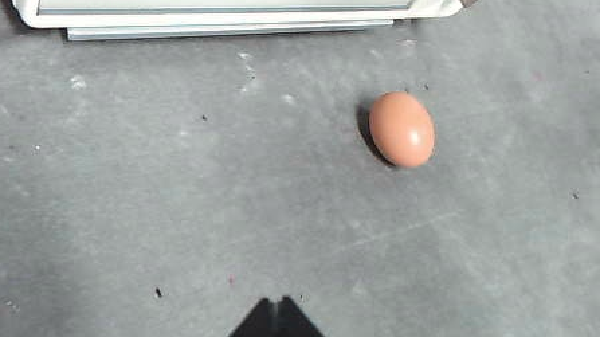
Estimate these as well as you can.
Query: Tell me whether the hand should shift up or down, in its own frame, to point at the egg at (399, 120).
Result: down
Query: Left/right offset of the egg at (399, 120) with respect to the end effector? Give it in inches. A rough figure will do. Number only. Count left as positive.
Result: -3
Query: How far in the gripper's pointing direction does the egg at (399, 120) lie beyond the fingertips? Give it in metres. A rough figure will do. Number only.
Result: 0.32
